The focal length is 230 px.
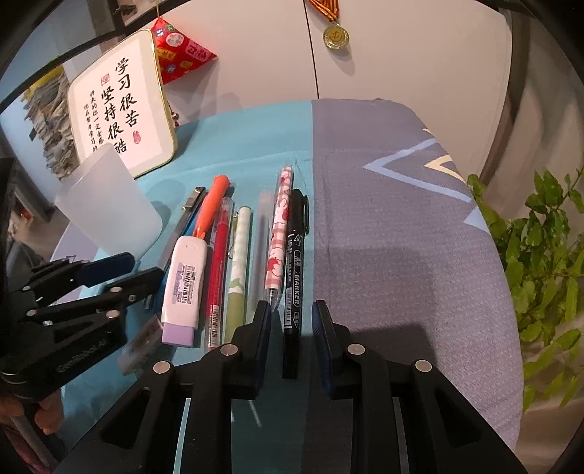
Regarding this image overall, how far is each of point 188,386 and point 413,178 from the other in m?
0.217

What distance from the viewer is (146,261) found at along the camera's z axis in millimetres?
172

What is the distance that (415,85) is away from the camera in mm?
372

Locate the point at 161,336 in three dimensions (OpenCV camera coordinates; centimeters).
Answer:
(-8.5, 5.7, 12.2)

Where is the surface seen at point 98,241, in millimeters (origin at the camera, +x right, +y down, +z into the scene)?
(-165, -6, 142)

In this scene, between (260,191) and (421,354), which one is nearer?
(421,354)

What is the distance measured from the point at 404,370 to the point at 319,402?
0.054 meters

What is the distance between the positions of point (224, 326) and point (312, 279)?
63 millimetres

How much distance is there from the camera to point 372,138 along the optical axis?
0.221m

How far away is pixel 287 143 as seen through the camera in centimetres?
23.6

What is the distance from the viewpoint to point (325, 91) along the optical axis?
17.63 inches

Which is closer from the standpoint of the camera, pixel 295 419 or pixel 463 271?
pixel 295 419

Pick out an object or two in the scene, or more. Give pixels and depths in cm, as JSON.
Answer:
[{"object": "red pen", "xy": [218, 262], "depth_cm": 15.1}, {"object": "desk", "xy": [400, 218], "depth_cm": 15.5}, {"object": "correction tape", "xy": [184, 288], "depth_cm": 13.1}, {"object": "black marker", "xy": [294, 262], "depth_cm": 14.3}, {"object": "green pen", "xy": [239, 262], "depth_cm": 14.6}, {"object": "pink patterned pen", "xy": [276, 233], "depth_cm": 15.6}]

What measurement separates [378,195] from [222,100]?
54.4 centimetres

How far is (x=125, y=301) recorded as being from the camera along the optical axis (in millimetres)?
108

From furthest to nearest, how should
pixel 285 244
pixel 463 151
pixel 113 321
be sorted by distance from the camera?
pixel 463 151 > pixel 285 244 > pixel 113 321

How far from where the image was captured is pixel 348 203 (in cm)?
17.1

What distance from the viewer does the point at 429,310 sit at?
0.114 meters
